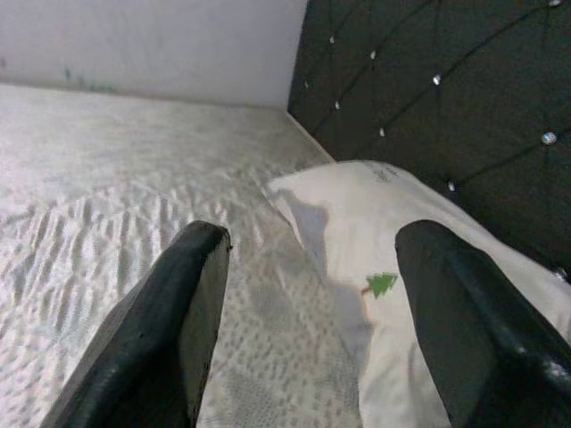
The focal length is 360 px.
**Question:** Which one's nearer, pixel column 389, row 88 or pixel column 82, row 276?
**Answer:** pixel column 82, row 276

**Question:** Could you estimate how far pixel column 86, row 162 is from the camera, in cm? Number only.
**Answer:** 87.8

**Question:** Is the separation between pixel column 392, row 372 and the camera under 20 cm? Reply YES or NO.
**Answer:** NO

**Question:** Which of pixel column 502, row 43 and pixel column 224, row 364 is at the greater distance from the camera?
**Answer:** pixel column 502, row 43

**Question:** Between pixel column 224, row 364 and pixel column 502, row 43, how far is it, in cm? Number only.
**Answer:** 72.5

